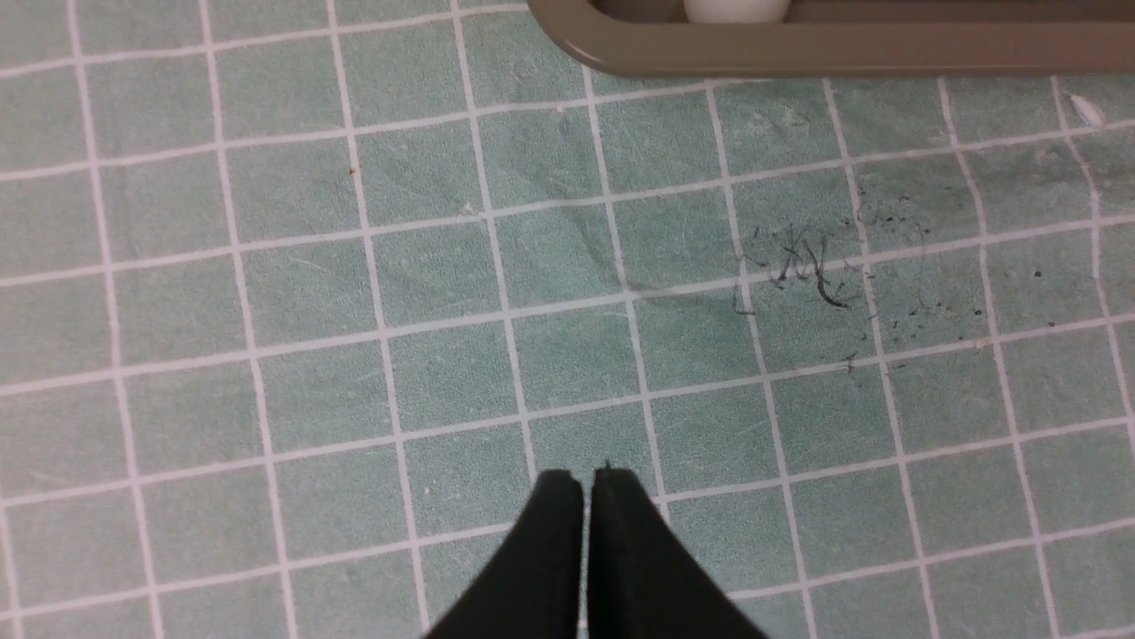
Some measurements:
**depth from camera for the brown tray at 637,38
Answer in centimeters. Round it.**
roughly 23 centimeters

